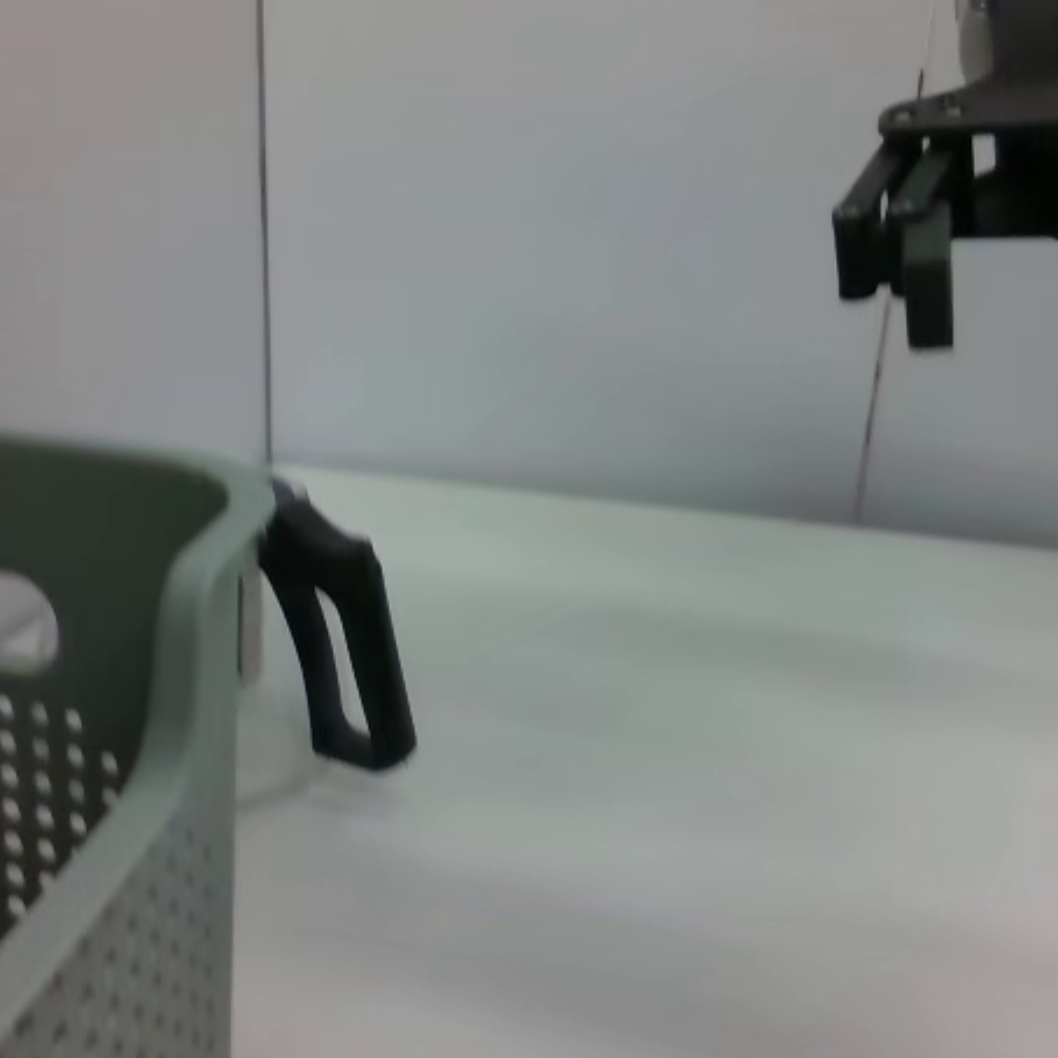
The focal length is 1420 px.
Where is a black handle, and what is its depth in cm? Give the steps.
Location: (311, 560)
Edge pixels: (300, 495), (380, 771)
Apparent size = sqrt((380 - 300)^2 + (771 - 495)^2) = 287 px
Physical size: about 10.8 cm
Depth = focal length * physical size / apparent size = 1420 * 10.8 / 287 = 53.4 cm
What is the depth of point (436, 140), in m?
0.86
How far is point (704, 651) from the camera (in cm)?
69.6
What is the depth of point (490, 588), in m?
0.76
